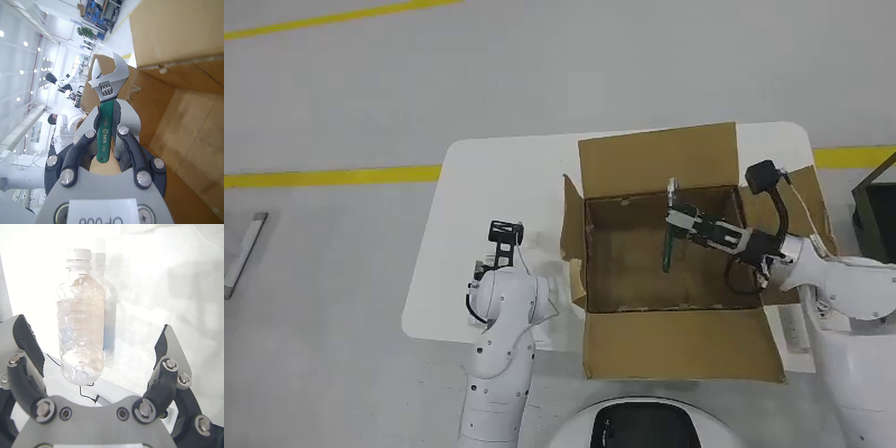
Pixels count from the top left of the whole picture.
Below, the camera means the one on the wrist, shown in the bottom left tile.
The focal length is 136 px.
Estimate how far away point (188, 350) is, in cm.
16.0
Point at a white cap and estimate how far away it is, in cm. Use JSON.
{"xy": [81, 254], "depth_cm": 14.7}
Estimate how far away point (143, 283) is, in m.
0.162
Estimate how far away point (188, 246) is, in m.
0.129
